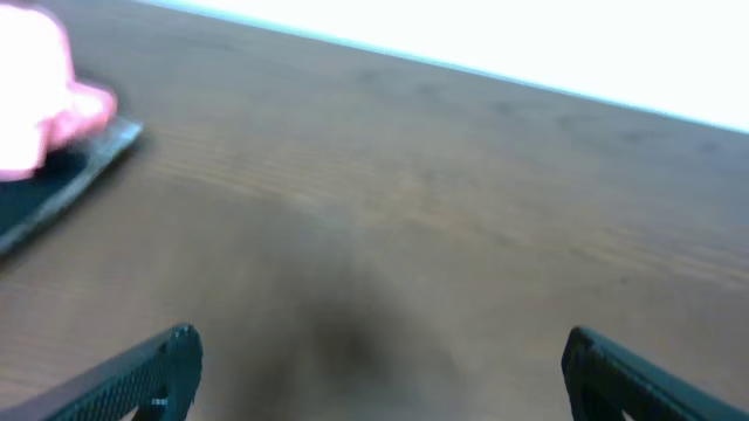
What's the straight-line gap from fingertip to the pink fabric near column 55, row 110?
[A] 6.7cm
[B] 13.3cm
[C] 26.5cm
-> [C] 26.5cm
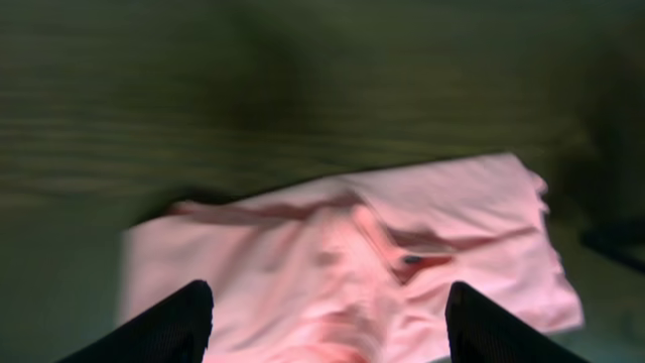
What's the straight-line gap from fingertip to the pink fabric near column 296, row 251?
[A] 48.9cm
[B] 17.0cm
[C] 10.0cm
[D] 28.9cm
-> [B] 17.0cm
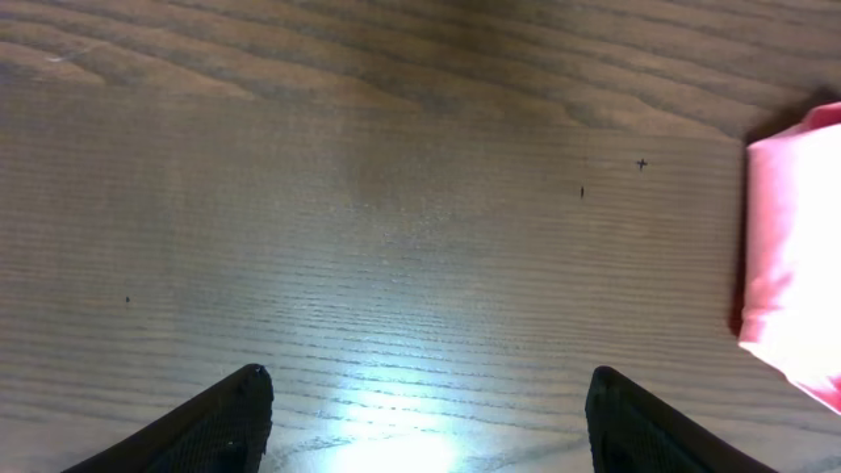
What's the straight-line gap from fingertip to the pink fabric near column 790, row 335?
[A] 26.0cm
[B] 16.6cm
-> [A] 26.0cm
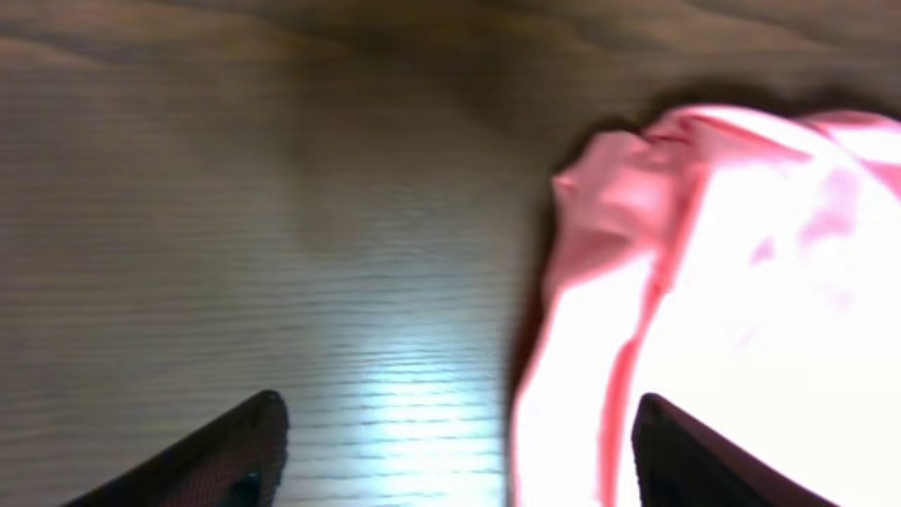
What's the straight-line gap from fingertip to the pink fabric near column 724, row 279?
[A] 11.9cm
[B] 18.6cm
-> [A] 11.9cm
